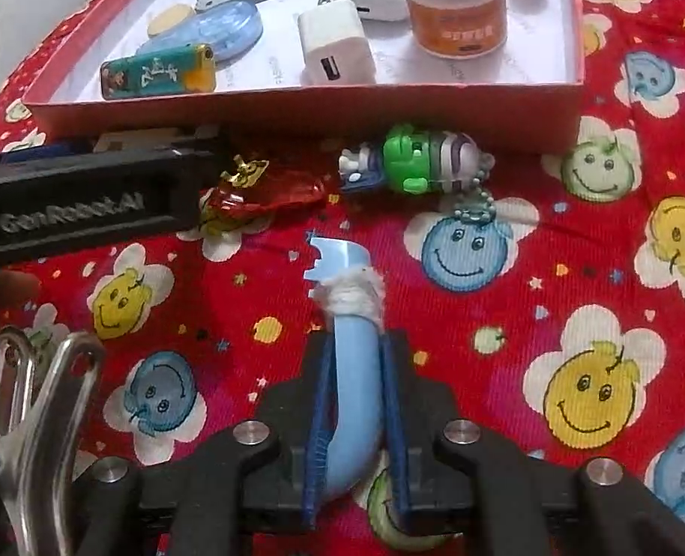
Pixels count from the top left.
depth from camera for the spot at pixel <653, 324>
[meters]
Roughly 0.107 metres from the viewpoint.
Is the spot at pixel <114, 136> less than 0.086 metres out from the lens?
no
Depth reading at the spot at pixel <609, 437> (meters)?
I'd say 0.100 metres.
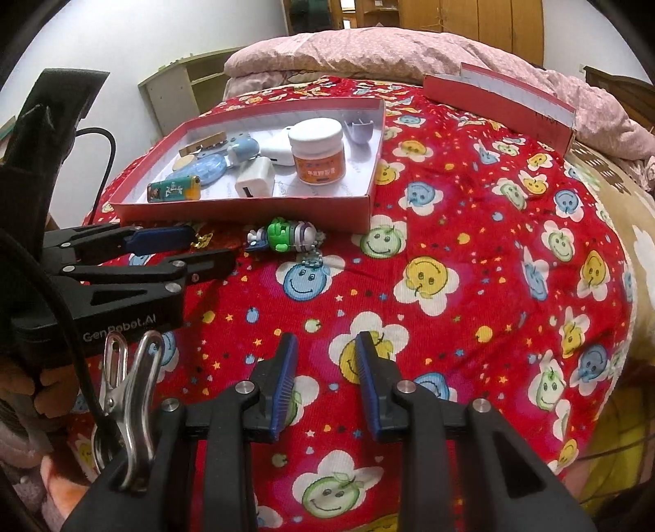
depth from camera for the spot at pixel <378, 88>
[meters]
Roughly 0.417 metres from the viewpoint.
Is the spot at pixel <494, 174> less than 0.29 metres out from the lens?
yes
Depth reading at the spot at pixel <403, 437> (meters)?
I'd say 0.064 metres.
